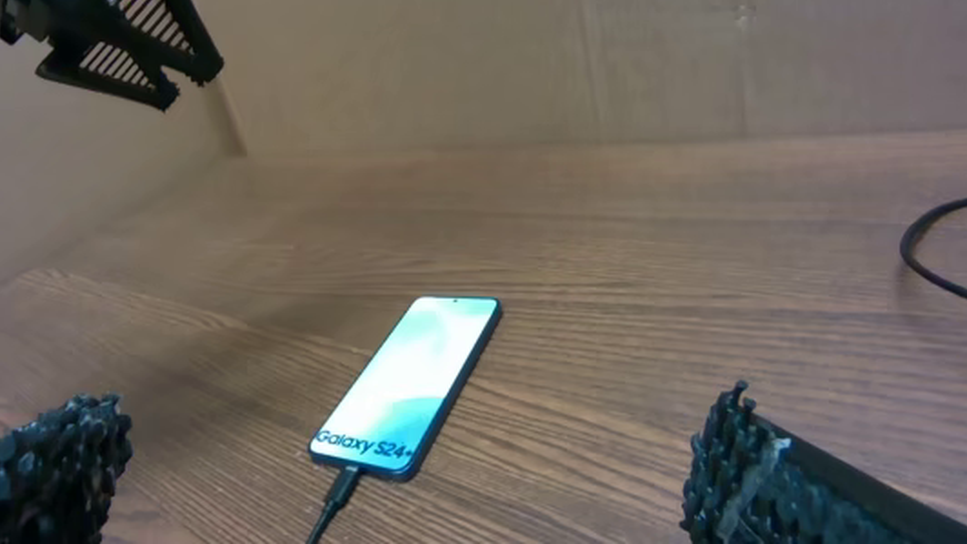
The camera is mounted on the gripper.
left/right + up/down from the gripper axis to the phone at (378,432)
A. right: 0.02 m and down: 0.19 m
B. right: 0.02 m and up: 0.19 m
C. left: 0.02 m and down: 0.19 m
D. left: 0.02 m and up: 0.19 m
C. left: 0.02 m and down: 0.19 m
